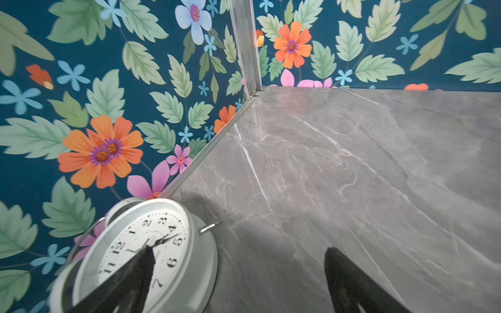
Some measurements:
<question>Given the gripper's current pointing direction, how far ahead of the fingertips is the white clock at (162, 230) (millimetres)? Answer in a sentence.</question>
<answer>The along-axis distance from the fingertips to the white clock at (162, 230) works out to 58 millimetres.</answer>
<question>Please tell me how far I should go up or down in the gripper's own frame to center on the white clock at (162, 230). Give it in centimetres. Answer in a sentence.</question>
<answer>The gripper's vertical error to the white clock at (162, 230), expressed in its own frame, is 4.2 centimetres down.</answer>
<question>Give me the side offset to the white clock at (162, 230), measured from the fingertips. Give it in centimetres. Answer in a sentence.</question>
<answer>Relative to the jaws, the side-to-side position of the white clock at (162, 230) is 7.1 centimetres to the left.</answer>
